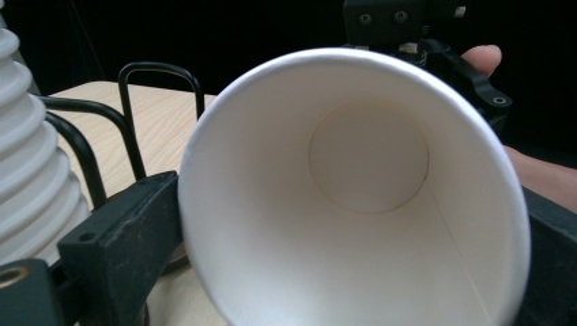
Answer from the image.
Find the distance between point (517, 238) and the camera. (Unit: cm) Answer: 4.9 cm
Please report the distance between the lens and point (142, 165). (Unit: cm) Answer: 17.1 cm
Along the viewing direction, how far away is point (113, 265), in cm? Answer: 5.3 cm
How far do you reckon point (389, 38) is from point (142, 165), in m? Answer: 0.165 m
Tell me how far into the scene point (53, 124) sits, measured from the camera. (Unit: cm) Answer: 12.8 cm
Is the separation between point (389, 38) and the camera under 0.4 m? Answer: Yep
